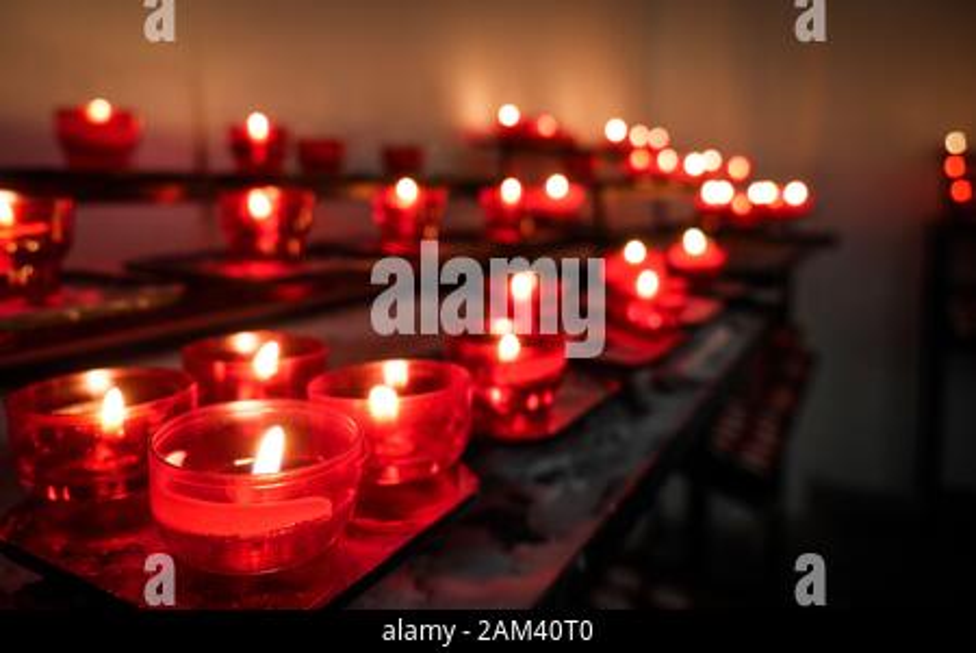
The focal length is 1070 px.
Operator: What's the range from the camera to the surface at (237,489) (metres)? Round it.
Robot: 0.30
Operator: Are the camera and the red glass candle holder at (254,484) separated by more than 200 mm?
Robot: yes
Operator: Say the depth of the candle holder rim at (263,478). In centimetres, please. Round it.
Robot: 30
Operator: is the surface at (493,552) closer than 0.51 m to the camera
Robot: yes
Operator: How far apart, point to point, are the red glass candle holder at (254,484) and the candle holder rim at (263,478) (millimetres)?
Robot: 3
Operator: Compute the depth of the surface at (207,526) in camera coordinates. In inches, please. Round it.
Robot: 12
